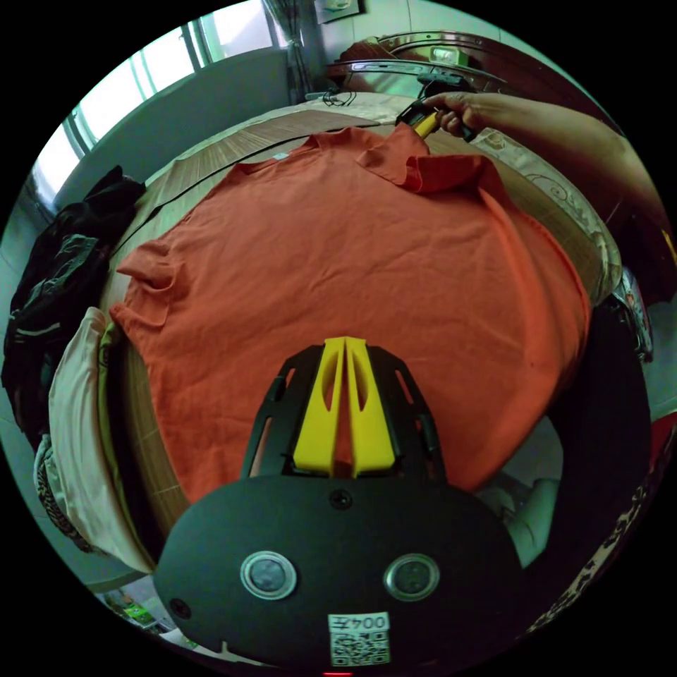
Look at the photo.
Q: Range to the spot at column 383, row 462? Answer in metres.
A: The depth is 0.062 m.
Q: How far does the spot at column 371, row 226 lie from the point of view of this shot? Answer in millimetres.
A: 281 mm.
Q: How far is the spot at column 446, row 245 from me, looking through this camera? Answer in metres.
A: Roughly 0.259 m.
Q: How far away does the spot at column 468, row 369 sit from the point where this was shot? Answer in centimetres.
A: The camera is 20.2 cm from the spot at column 468, row 369.
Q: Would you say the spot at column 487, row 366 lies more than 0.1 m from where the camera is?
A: Yep
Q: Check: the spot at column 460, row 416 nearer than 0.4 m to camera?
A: Yep
